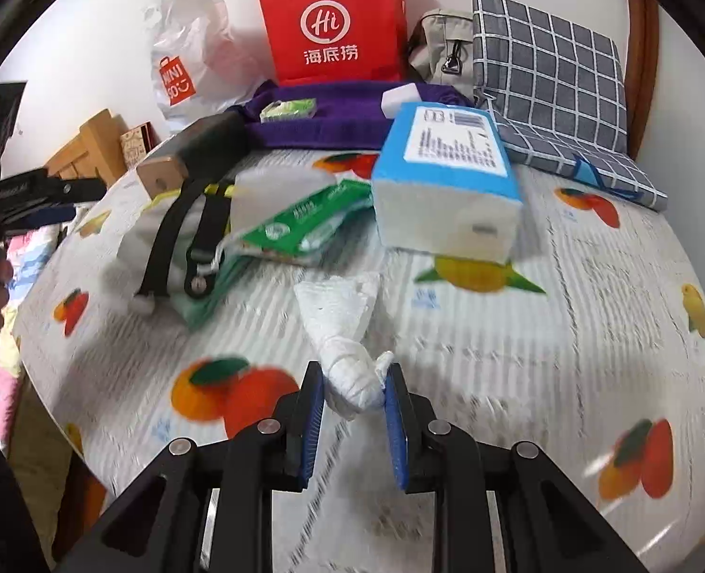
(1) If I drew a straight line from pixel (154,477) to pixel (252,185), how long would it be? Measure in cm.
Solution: 23.0 cm
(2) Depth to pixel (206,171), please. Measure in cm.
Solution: 27.2 cm
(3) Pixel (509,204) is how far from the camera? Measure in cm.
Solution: 14.3 cm
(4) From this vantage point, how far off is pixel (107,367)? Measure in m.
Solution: 0.157 m
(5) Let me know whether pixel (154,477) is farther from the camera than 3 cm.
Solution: Yes
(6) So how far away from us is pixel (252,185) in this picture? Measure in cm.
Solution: 23.1 cm
